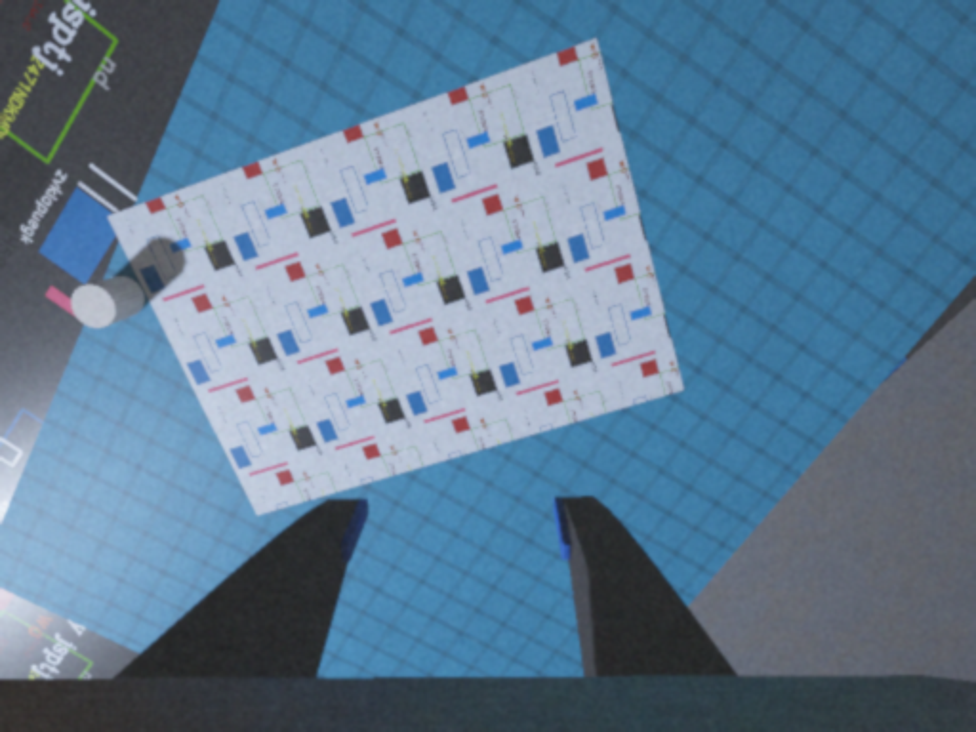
Input: Before approaching the cap, how far must I move horizontally and vertically to be lined up? In cm, please.
Output: 21.2 centimetres left; 0.7 centimetres up.
Input: Would you say the sheet of paper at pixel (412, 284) is less than 10 centimetres from the gripper's fingertips? Return a boolean.
Output: False
Input: how much the gripper must go left-right, up-down and front-back for touching point (820, 35)? In cm, please.
Output: 18.0 centimetres right; 14.7 centimetres up; 23.6 centimetres forward.
Input: alignment move for point (313, 275)? In cm, please.
Output: 10.3 centimetres left; 1.8 centimetres up.
Input: Quick one: fingertip distance to point (109, 548)? In cm, please.
Output: 39.6 centimetres.
